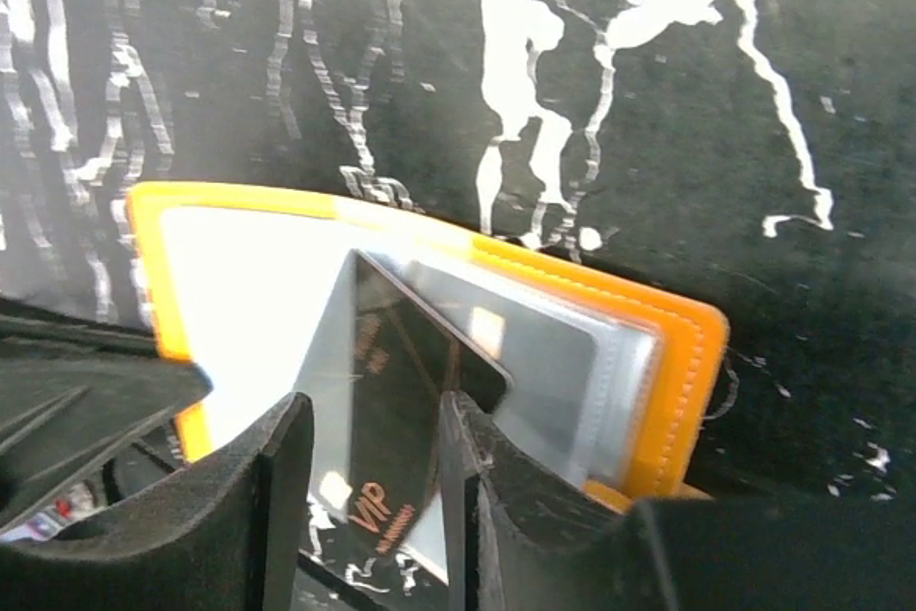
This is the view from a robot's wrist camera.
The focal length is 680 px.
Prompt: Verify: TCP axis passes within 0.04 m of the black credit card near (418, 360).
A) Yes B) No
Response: A)

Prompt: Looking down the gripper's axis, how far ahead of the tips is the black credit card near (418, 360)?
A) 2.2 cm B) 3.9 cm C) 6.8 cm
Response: A)

